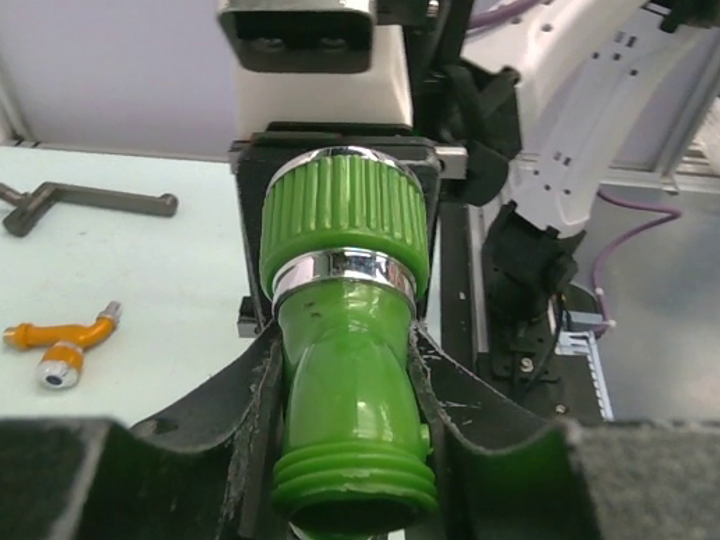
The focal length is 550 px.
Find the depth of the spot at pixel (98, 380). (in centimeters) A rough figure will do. 55 centimeters.
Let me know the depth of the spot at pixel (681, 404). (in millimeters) 559 millimeters.
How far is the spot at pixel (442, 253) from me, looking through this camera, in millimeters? 694 millimeters.
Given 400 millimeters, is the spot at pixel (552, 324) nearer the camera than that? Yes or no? No.
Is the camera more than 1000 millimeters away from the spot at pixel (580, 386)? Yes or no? No.
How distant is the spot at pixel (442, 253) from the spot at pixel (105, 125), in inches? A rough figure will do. 23 inches.
